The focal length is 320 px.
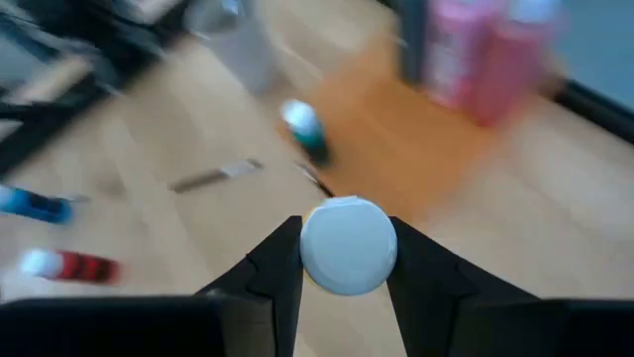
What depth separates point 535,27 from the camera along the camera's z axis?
0.810 ft

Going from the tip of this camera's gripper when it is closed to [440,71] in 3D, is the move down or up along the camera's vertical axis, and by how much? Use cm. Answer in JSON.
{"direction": "up", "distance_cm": 12.9}

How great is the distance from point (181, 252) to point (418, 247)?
0.396 meters

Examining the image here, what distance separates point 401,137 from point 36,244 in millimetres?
559

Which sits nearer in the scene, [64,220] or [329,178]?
[329,178]

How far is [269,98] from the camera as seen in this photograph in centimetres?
47.7

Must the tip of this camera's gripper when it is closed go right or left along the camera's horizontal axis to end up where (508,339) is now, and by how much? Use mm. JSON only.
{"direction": "right", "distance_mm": 17}

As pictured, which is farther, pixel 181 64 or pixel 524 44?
pixel 181 64

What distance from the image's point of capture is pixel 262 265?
0.232 feet

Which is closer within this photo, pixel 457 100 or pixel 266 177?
pixel 457 100

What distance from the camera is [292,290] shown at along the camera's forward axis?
81 millimetres

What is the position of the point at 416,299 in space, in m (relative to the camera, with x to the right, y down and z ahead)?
(0.024, 0.030, 0.077)

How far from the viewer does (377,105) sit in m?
0.424

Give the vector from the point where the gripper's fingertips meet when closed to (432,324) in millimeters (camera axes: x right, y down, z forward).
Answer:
(15, 14, -40)

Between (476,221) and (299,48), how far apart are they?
0.355m

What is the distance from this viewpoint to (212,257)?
0.400 meters

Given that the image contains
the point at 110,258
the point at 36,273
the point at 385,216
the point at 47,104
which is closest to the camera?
the point at 385,216

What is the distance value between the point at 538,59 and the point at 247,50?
1.015 ft

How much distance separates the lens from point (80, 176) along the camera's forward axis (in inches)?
20.35

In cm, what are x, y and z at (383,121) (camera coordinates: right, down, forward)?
(8.8, -7.0, 41.2)

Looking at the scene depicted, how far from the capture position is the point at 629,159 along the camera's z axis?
322 mm

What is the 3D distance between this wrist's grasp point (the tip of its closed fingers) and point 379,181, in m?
0.281

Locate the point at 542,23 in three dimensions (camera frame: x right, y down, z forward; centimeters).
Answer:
(17.5, -11.7, 24.5)

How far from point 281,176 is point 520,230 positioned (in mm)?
275

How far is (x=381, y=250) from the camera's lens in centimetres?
8.5

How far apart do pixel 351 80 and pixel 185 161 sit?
0.266 metres

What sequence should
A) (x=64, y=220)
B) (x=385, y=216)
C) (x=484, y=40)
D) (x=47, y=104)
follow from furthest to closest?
(x=47, y=104) > (x=64, y=220) > (x=484, y=40) > (x=385, y=216)
